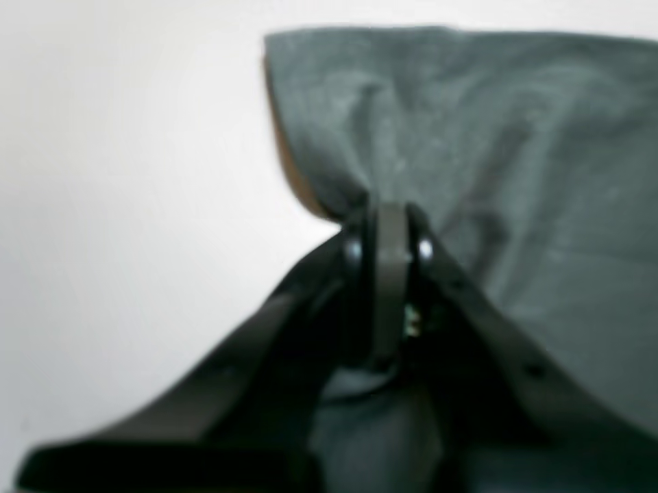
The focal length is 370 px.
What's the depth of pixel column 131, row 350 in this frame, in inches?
5.4 inches
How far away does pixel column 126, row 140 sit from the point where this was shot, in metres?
0.151 metres
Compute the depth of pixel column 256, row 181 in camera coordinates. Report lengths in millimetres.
144 millimetres
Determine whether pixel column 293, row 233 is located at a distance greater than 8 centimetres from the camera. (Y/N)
Y
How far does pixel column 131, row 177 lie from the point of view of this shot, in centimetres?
14.8 centimetres
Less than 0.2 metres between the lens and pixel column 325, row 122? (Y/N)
Y
